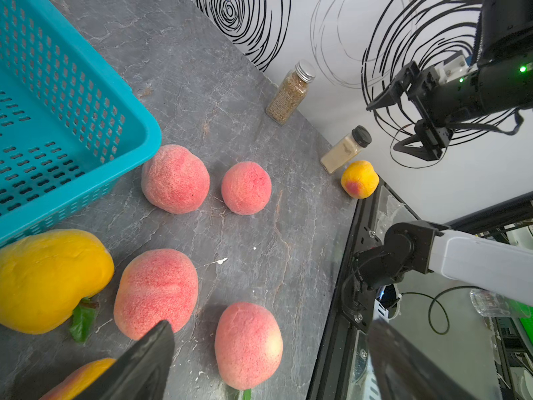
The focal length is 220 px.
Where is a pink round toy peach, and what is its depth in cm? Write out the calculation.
Position in the image: (246, 185)
Endpoints: (221, 188), (271, 188)
Span in the image = 271 − 221 = 50 px
Actual span ≈ 7.0 cm
Depth = focal length × actual span / span in the image = 220 × 7.0 / 50 = 30.8 cm
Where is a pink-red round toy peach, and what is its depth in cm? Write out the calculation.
Position in the image: (175, 177)
Endpoints: (156, 205), (194, 155)
Span in the image = √((194 − 156)² + (205 − 155)²) = 63 px
Actual span ≈ 7.1 cm
Depth = focal length × actual span / span in the image = 220 × 7.1 / 63 = 24.8 cm
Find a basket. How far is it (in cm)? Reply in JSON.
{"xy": [53, 128], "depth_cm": 26.1}
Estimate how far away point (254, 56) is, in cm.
59.5
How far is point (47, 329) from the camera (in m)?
0.17
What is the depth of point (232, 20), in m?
0.56
